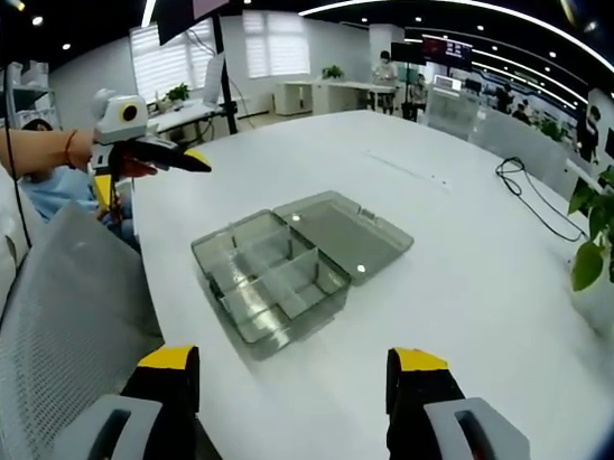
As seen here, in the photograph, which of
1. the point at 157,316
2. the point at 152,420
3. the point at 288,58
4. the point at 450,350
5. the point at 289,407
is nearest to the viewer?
the point at 152,420

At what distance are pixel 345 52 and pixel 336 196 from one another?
6436 millimetres

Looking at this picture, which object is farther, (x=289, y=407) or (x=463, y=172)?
(x=463, y=172)

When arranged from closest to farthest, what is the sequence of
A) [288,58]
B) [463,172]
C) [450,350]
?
[450,350] → [463,172] → [288,58]

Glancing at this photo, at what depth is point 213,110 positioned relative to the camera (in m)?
0.777

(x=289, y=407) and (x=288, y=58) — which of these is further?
(x=288, y=58)

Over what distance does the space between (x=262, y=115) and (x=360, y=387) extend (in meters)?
5.220

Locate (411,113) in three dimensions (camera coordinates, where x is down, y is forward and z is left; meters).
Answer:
(-2.039, 3.488, -1.833)

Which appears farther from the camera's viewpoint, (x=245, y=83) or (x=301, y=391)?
(x=245, y=83)

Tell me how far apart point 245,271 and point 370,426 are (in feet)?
0.716

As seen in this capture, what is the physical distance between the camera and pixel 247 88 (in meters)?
4.252

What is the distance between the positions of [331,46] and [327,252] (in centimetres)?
632.4

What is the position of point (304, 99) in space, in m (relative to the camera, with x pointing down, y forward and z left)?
(-2.739, 4.418, 0.024)

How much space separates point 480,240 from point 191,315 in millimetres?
445

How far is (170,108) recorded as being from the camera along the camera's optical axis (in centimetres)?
237.5

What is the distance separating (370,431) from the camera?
14.0 cm

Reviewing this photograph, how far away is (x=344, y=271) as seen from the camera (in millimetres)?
228

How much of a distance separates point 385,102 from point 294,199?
13.697ft

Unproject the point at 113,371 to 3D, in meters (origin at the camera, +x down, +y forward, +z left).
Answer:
(0.141, 0.147, 0.195)

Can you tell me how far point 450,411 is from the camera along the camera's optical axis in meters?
0.066

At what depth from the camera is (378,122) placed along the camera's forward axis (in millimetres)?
941

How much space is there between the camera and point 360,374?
18.5 cm

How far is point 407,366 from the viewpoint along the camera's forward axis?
113 millimetres
